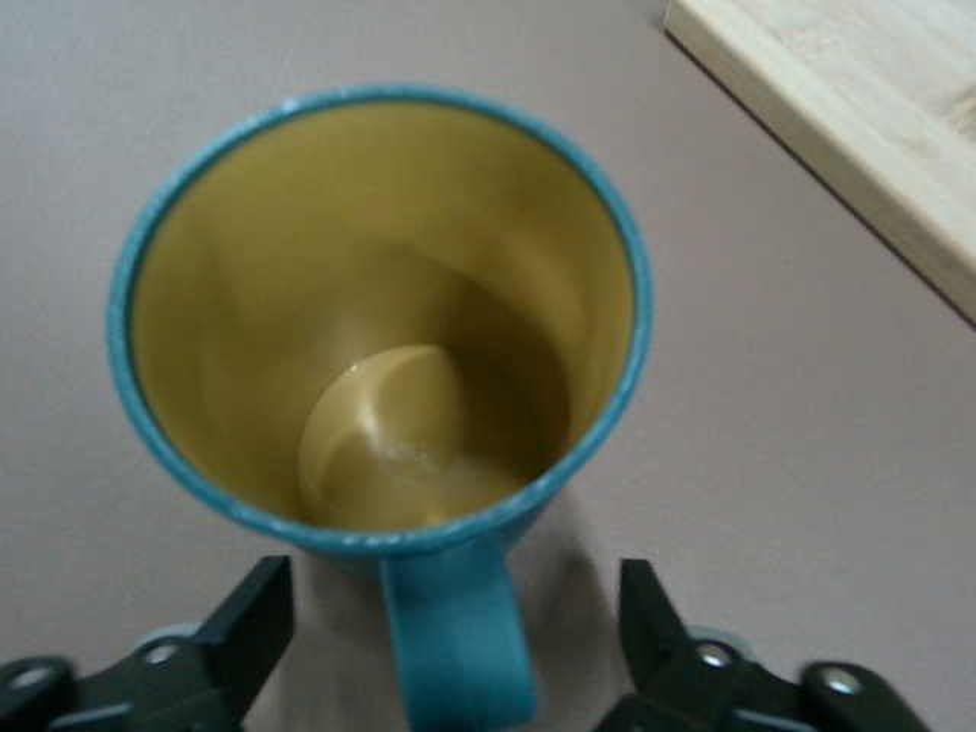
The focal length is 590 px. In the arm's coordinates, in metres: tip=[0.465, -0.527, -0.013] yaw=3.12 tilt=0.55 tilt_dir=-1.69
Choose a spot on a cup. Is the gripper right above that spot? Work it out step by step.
Cup: at (459, 670)
Where the gripper would land: (455, 596)
Offset right in the image ≈ 0.001 m
Offset up in the image ≈ -0.018 m
Image right, in the arm's axes = (cos(yaw), sin(yaw)) = (cos(3.12), sin(3.12)) = (-1.000, 0.022)
Image up, in the arm's axes = (-sin(yaw), cos(yaw)) = (-0.022, -1.000)
Move = offset right · image right + offset up · image up = 0.001 · (-1.000, 0.022) + (-0.018) · (-0.022, -1.000) = (-0.001, 0.018) m
New position = tip + move = (0.465, -0.527) + (-0.001, 0.018) = (0.464, -0.509) m
Distance to move = √((-0.001)² + 0.018²) = 0.018 m
Lined up (within 0.02 m)? 0.018 < 0.02, so yes
